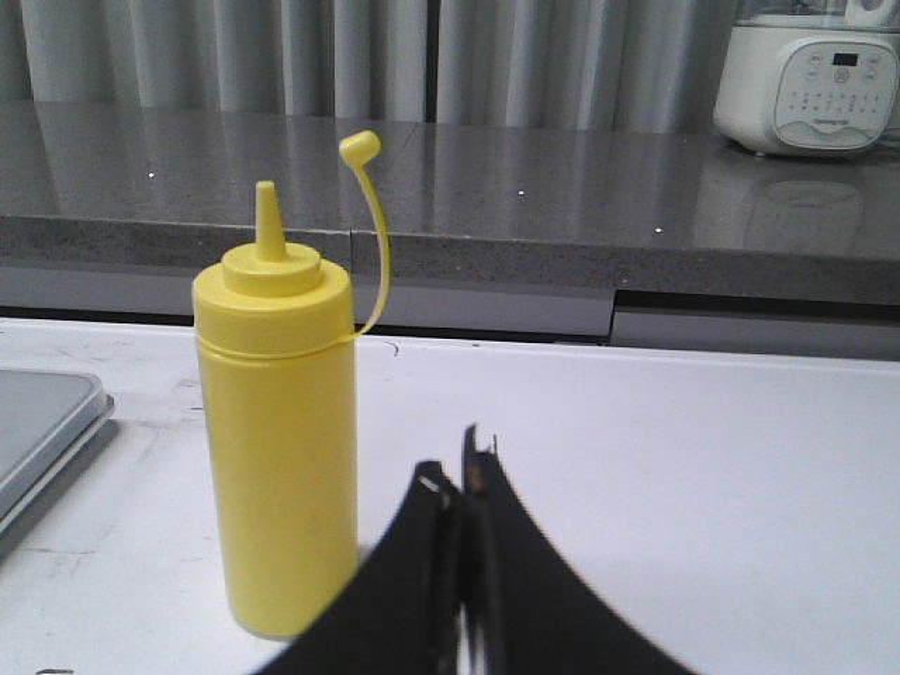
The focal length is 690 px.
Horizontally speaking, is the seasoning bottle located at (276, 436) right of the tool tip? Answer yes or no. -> No
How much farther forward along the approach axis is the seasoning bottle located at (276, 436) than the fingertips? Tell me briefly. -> Roughly 138 mm ahead of the tips.
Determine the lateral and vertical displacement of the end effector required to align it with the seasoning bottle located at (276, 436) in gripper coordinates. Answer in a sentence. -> It's 70 mm to the left and 66 mm down in the gripper's frame.
